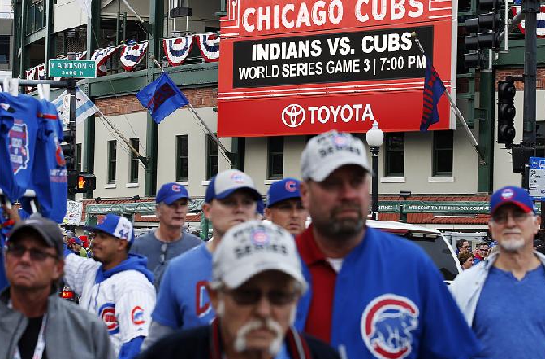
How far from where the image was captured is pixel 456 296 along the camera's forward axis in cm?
776

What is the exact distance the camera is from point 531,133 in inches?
864

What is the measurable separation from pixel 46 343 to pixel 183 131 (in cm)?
3987

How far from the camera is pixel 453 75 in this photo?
3682cm

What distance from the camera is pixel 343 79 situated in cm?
3902

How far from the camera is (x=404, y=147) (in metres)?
39.3

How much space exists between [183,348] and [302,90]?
3629 centimetres

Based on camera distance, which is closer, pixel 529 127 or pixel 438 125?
pixel 529 127

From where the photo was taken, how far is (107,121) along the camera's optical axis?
4578 centimetres

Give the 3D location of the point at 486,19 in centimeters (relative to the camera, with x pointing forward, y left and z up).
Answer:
(2114, -333, 248)

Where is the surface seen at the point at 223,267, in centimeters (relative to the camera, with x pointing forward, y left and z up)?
(383, 14, -25)

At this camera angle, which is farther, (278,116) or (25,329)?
(278,116)

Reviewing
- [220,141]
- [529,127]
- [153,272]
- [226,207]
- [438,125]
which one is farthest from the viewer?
[220,141]

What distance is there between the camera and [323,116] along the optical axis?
39.5 metres

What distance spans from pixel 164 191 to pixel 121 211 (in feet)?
122

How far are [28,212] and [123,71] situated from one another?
39.2 meters

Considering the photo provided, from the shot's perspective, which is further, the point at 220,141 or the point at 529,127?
the point at 220,141

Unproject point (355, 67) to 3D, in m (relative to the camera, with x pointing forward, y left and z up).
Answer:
(38.75, -2.36, 3.17)

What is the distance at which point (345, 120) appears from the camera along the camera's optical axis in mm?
38977

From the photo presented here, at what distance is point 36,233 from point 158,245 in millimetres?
5145

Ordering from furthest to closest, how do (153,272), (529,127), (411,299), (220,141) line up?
(220,141) > (529,127) > (153,272) > (411,299)

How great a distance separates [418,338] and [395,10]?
33378 mm

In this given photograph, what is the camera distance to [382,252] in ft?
16.8
